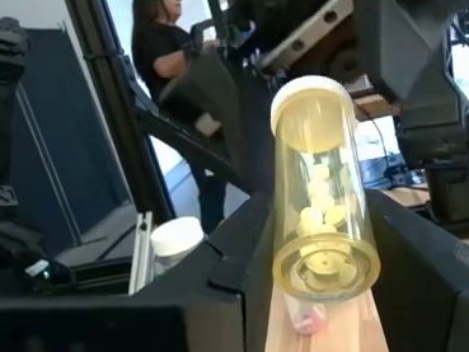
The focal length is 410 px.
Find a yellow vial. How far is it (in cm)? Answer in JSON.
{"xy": [326, 257], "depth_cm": 8.4}
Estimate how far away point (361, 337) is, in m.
0.36
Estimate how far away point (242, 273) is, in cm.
6.3
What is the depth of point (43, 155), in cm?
301.7
